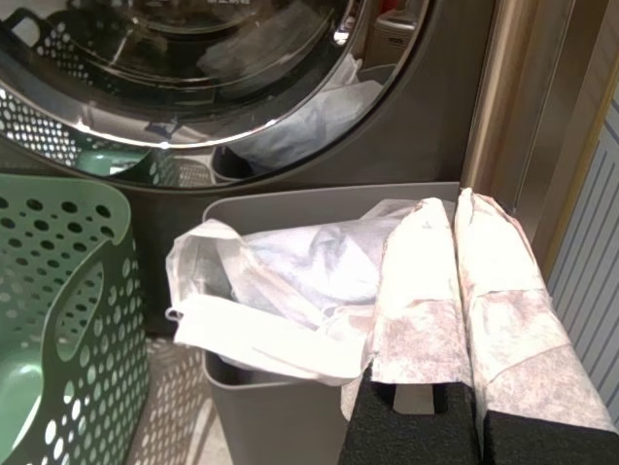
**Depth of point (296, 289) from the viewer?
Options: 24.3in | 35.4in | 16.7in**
24.3in

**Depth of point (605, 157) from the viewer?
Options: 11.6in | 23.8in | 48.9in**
11.6in

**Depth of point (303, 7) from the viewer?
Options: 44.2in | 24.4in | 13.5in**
24.4in

